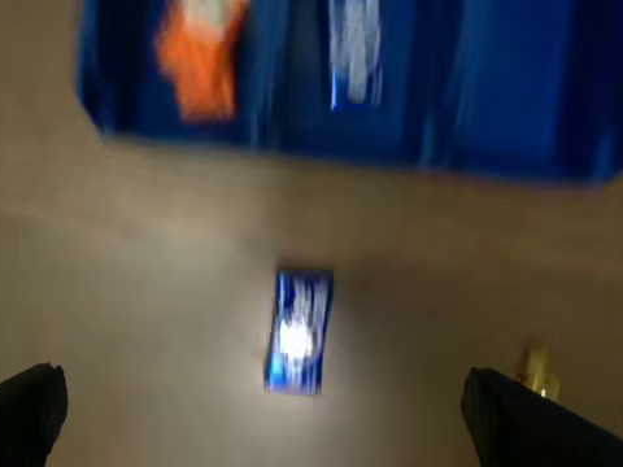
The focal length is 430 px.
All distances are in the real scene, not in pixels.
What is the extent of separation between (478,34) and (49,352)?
0.37 meters

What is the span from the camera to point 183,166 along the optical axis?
286 millimetres

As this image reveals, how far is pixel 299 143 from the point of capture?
275 mm

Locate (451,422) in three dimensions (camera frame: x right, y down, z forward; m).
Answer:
(0.098, 0.134, 0.311)

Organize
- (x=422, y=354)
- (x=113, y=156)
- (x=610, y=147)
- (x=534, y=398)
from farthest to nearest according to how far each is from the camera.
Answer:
(x=422, y=354) > (x=113, y=156) > (x=610, y=147) > (x=534, y=398)

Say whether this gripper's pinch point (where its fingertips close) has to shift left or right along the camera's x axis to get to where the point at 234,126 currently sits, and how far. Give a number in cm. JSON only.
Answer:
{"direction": "left", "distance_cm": 3.8}

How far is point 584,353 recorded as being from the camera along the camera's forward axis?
1.033 ft

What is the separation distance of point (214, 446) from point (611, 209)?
323 millimetres

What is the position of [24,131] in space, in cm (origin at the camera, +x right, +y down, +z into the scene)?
(-20.0, -7.1, 27.7)

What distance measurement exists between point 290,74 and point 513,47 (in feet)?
0.49

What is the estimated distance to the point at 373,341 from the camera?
0.30m

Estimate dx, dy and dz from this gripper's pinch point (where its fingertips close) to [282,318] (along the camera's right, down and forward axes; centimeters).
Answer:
(-1.0, 2.3, 17.5)

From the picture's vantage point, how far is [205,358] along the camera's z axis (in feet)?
0.97

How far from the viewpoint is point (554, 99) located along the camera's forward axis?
0.29 metres

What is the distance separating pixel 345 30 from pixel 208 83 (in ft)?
0.29

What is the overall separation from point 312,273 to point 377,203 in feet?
0.21

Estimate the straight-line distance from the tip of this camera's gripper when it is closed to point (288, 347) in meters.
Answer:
0.18

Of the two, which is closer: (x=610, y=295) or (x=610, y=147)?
(x=610, y=147)

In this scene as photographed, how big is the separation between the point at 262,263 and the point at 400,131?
0.13 m

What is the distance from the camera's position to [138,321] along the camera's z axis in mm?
290

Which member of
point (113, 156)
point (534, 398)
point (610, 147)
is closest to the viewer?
point (534, 398)

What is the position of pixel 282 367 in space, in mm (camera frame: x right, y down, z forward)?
(-19, 87, 275)

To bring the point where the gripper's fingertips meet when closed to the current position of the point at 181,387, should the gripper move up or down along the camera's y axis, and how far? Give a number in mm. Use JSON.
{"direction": "down", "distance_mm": 79}

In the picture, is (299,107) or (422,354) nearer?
(299,107)

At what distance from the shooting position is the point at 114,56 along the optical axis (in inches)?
8.65

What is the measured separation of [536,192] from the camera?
0.30 meters

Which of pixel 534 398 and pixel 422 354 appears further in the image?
pixel 422 354
